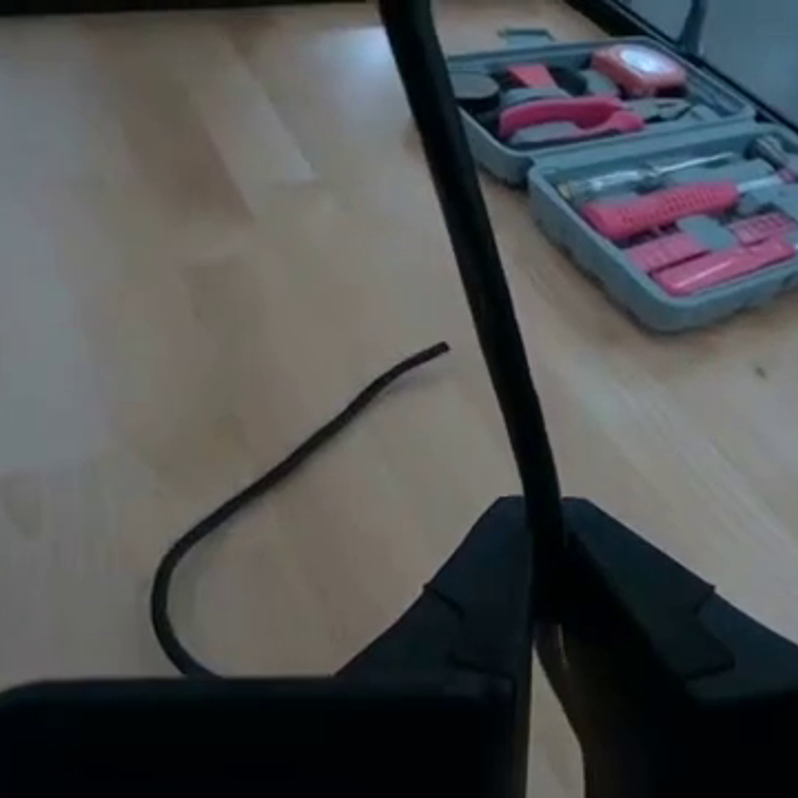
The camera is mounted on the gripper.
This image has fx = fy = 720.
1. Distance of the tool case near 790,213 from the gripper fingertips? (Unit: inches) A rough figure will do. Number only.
14
